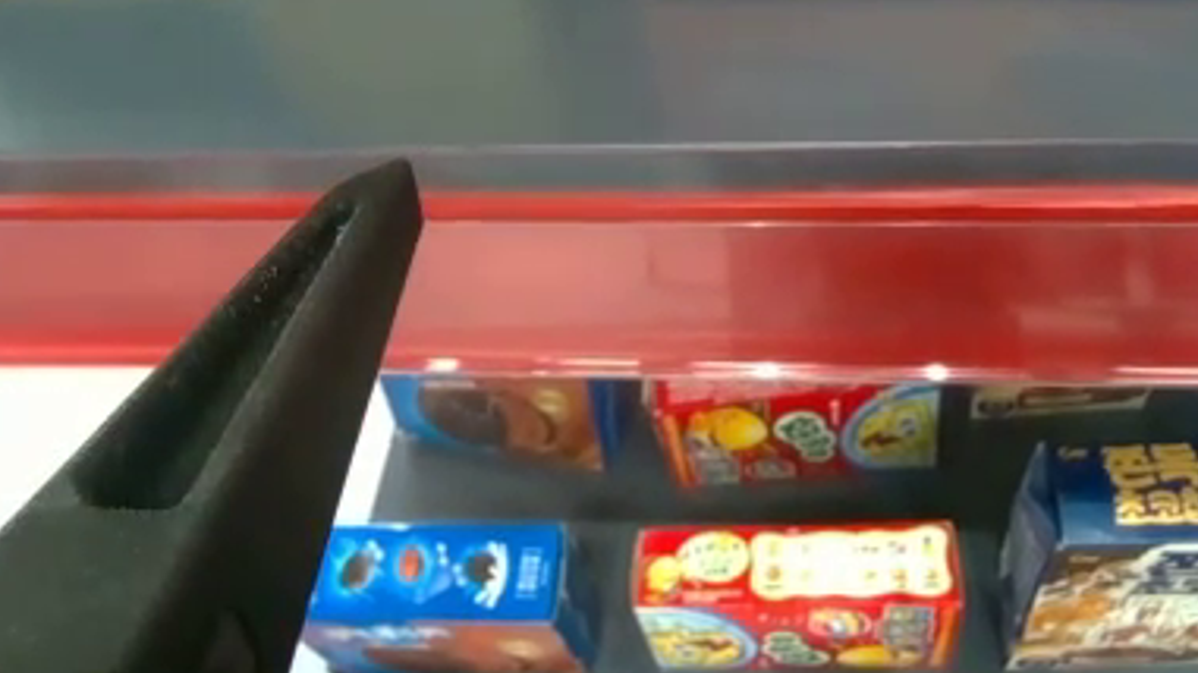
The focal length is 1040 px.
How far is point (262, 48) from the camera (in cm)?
22.6
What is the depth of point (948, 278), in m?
0.20
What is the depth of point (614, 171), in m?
0.21
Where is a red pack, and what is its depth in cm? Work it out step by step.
Position in the image: (756, 595)
Edges: (636, 600), (960, 594)
Size in pixels = sqrt((960 - 636)**2 + (600 - 594)**2) = 324 px
True size ~ 14.7 cm
Depth = focal length * true size / size in pixels = 1040 * 14.7 / 324 = 47.2 cm
